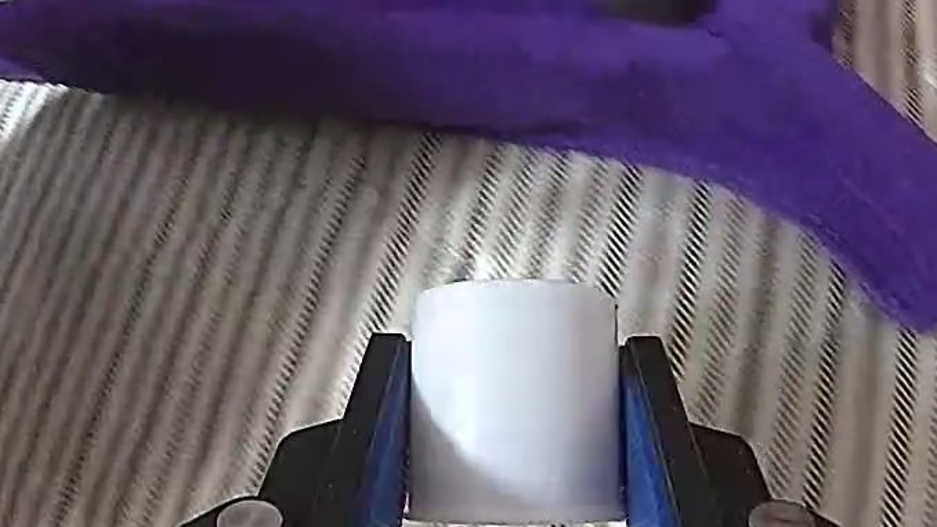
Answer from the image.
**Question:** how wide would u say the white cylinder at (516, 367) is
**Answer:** 1.0 inches

